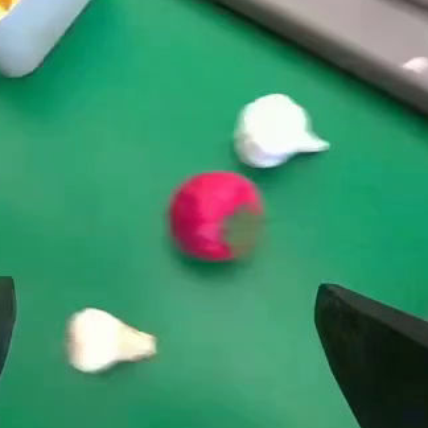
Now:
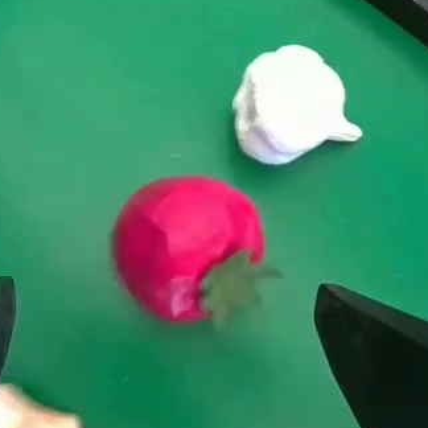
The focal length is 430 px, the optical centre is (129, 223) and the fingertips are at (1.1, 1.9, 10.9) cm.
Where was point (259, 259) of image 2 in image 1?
[259, 213]
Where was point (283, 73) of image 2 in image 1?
[264, 110]
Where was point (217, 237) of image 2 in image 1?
[231, 199]
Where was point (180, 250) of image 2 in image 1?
[209, 207]
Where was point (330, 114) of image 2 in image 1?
[297, 130]
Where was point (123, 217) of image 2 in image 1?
[173, 199]
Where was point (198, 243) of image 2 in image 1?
[220, 203]
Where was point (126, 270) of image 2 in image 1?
[177, 229]
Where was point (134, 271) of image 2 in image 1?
[182, 228]
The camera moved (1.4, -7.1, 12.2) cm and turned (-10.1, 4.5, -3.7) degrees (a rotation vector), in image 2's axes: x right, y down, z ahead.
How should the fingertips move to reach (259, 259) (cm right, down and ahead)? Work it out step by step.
In image 1: (259, 213)
Lens distortion: small
Without the rotation = (259, 213) rotated by (10.1, -4.5, 3.7) degrees = (228, 144)
Shift in y = 144 - 259 = -115 px
Pixels from centre = 144 - 223 = -79 px
Depth = (focal length * move down - pixels from centre * move ahead) / shift = (430 * (-7.1) - (-79) * 12.2) / (-115) = (-3053 - (-963.8)) / (-115) = -2089.2 / (-115) = 18.2 cm
Right of the camera = (x - centre x) * depth / focal length = (259 - 129) * 18.2 / 430 = 5.5 cm
Down from the camera = (y - centre y) * depth / focal length = (259 - 223) * 18.2 / 430 = 1.5 cm
From the fingertips = (right, down, depth) - fingertips = (5.5, 1.5, 18.2) - (1.1, 1.9, 10.9) = (4.4, -0.4, 7.3) cm
Would the fingertips close on that exact spot? no
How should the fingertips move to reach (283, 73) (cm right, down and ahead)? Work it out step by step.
In image 1: (264, 110)
Lens distortion: small
Without the rotation = (264, 110) rotated by (10.1, -4.5, 3.7) degrees = (245, 36)
Shift in x = 245 - 283 = -38 px
Pixels from centre = 245 - 129 = 116 px
Depth = (focal length * move right - pixels from centre * move ahead) / shift = (430 * 1.4 - 116 * 12.2) / (-38) = (602 - 1415.2) / (-38) = -813.2 / (-38) = 21.4 cm
Right of the camera = (x - centre x) * depth / focal length = (283 - 129) * 21.4 / 430 = 7.7 cm
Down from the camera = (y - centre y) * depth / focal length = (73 - 223) * 21.4 / 430 = -7.5 cm
From the fingertips = (right, down, depth) - fingertips = (7.7, -7.5, 21.4) - (1.1, 1.9, 10.9) = (6.6, -9.4, 10.5) cm
Would the fingertips close on that exact spot? no
